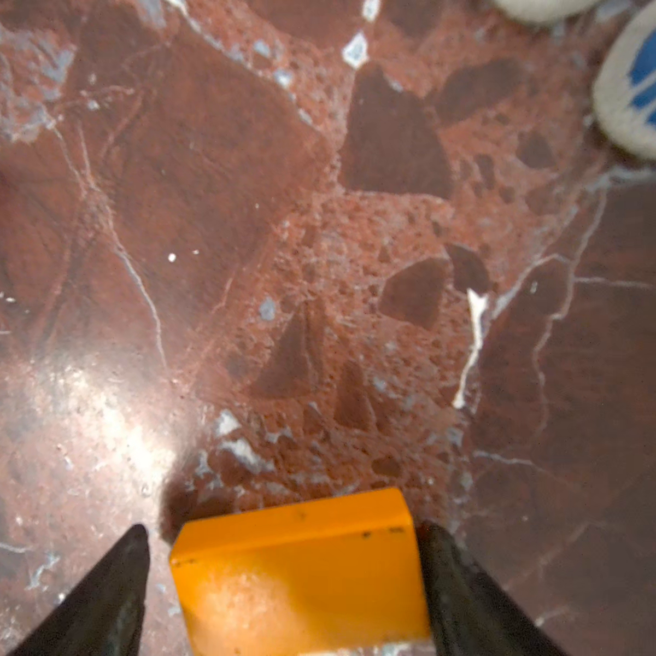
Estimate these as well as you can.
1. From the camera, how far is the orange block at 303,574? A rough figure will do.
About 8 centimeters.
